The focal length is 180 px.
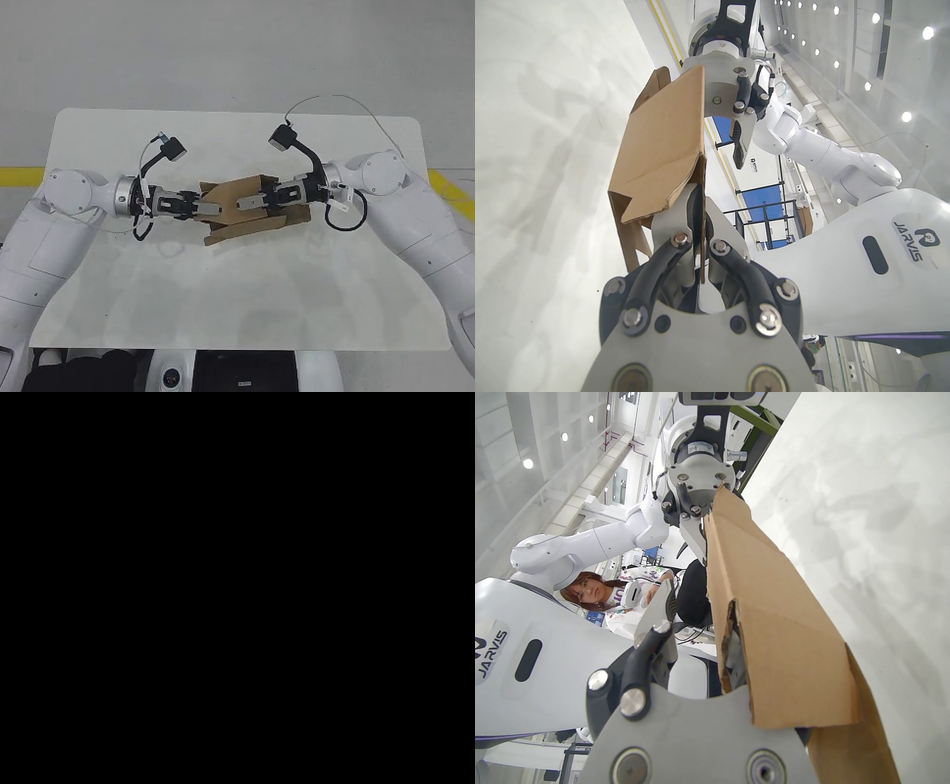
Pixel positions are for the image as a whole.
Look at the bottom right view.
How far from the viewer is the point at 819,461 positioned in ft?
0.939

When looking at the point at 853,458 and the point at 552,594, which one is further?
the point at 552,594

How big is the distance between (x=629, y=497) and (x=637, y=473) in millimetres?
785

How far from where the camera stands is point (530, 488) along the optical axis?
12.194 ft

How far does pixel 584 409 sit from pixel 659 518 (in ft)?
21.256

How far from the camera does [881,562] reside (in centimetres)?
18.3

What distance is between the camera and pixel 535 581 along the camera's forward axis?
37.8 centimetres

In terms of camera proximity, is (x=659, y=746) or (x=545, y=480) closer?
(x=659, y=746)

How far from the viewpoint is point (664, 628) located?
0.263ft

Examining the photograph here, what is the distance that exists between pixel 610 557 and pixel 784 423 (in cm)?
53.7

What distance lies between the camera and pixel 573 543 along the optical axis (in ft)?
1.323

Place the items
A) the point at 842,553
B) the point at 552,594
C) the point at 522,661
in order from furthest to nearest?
the point at 552,594, the point at 522,661, the point at 842,553

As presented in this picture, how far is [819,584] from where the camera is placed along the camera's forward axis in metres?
0.254

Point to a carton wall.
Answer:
(779, 629)

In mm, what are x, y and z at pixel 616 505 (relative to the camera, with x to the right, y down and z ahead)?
(-2876, -2213, 5502)

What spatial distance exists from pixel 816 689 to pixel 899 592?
181 millimetres

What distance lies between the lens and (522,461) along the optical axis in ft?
10.710

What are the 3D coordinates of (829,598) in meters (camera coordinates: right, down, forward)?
(0.168, 0.031, 0.236)
